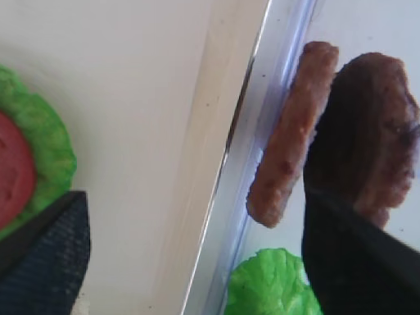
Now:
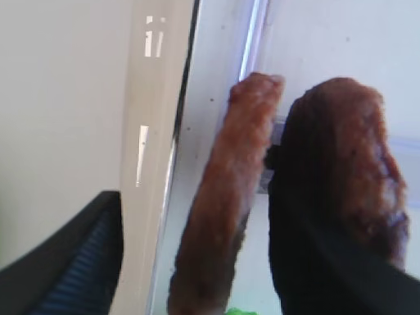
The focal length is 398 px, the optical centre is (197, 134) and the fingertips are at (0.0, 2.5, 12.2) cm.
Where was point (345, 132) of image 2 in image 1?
[379, 79]
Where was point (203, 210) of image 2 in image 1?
[290, 114]
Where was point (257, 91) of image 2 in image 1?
[324, 46]
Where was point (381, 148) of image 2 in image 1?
[405, 88]
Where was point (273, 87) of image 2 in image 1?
[333, 47]
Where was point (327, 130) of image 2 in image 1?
[365, 82]
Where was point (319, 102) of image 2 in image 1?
[357, 67]
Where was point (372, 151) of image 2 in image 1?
[399, 89]
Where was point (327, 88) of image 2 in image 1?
[363, 58]
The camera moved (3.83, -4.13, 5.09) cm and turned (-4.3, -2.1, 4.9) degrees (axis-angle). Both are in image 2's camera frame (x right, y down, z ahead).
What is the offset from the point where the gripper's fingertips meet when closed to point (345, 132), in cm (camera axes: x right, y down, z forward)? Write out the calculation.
Match in image 1: (379, 79)
Lens distortion: small
Without the rotation = (379, 79) rotated by (4.3, 2.1, -4.9) degrees = (393, 30)
Parallax in y = 30 - 132 = -102 px
Pixels from centre = 30 - 134 = -104 px
Depth = (focal length * move down - pixels from centre * move ahead) / parallax = (398 * (-4.13) - (-104) * 5.09) / (-102) = (-1643.74 - (-529.36)) / (-102) = -1114.38 / (-102) = 10.9 cm
Right of the camera = (x - centre x) * depth / focal length = (345 - 197) * 10.9 / 398 = 4.1 cm
Down from the camera = (y - centre y) * depth / focal length = (132 - 134) * 10.9 / 398 = -0.1 cm
Offset = (right, down, depth) - fingertips = (4.1, -0.1, 10.9) - (0.0, 2.5, 12.2) = (4.1, -2.6, -1.3) cm
If I closed now, would that point be between the fingertips? no
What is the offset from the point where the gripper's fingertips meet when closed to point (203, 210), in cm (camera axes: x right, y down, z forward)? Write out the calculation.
Match in image 1: (290, 114)
Lens distortion: small
Without the rotation = (290, 114) rotated by (4.3, 2.1, -4.9) degrees = (303, 75)
Parallax in y = 75 - 210 = -135 px
Pixels from centre = 75 - 134 = -59 px
Depth = (focal length * move down - pixels from centre * move ahead) / parallax = (398 * (-4.13) - (-59) * 5.09) / (-135) = (-1643.74 - (-300.31)) / (-135) = -1343.43 / (-135) = 10.0 cm
Right of the camera = (x - centre x) * depth / focal length = (203 - 197) * 10.0 / 398 = 0.2 cm
Down from the camera = (y - centre y) * depth / focal length = (210 - 134) * 10.0 / 398 = 1.9 cm
Offset = (right, down, depth) - fingertips = (0.2, 1.9, 10.0) - (0.0, 2.5, 12.2) = (0.2, -0.6, -2.2) cm
If I closed now, would that point be between the fingertips? maybe
